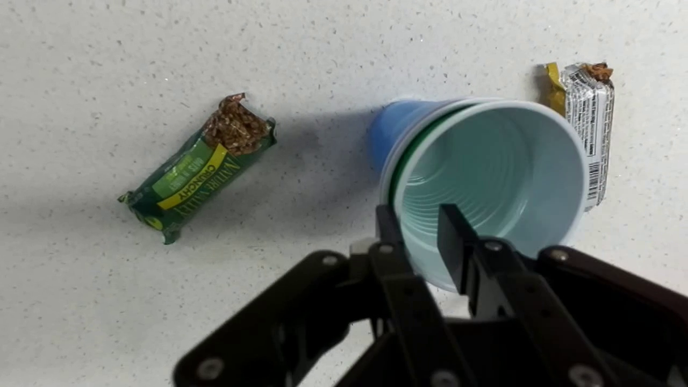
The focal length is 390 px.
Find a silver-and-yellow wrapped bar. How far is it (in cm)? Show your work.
Position in the image: (589, 126)
Edge pixels: (577, 63), (594, 206)
Span in pixels = sqrt((594 - 577)^2 + (206 - 63)^2) = 144 px
Physical span: about 11.2 cm
Depth = focal length * physical span / span in pixels = 390 * 11.2 / 144 = 30.3 cm
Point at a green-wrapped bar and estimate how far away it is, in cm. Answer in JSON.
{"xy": [199, 174], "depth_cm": 27.4}
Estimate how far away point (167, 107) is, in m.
0.28
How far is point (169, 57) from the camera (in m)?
0.27
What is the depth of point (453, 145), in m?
0.26
